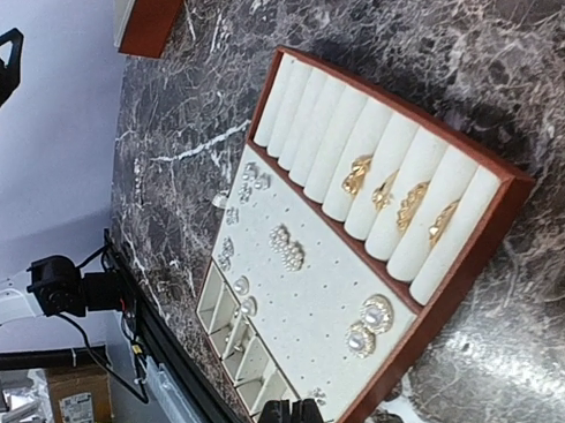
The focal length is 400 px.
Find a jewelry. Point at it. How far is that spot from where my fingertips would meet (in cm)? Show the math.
Where the fingertips would meet: at (290, 415), depth ≈ 9.4 cm
Jewelry: at (360, 167), depth ≈ 16.1 cm
Forward = object depth - fingertip depth = 16.1 - 9.4 = 6.7 cm
Right of the fingertips ≈ 2.9 cm
Down from the fingertips ≈ -7.2 cm
Distance = sqrt(forward^2 + right^2 + down^2) = sqrt(6.7^2 + 2.9^2 + (-7.2)^2) = 10.3 cm
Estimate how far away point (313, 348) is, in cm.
18.7
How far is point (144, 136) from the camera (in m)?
0.516
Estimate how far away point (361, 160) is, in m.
0.161
